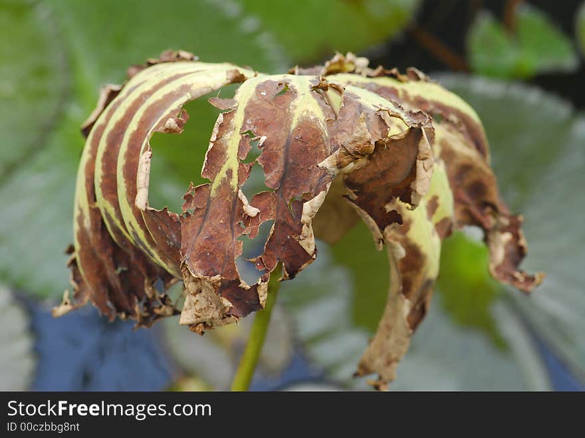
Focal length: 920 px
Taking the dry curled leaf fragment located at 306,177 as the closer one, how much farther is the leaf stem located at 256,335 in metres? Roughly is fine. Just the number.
0.06
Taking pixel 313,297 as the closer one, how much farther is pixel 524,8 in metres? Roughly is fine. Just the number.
0.12
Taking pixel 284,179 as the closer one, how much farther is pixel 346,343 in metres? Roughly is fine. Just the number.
0.27
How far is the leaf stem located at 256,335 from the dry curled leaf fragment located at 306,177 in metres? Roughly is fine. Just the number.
0.10
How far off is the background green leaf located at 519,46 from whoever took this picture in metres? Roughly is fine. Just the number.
0.77
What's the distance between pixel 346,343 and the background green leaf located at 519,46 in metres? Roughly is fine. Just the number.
0.29
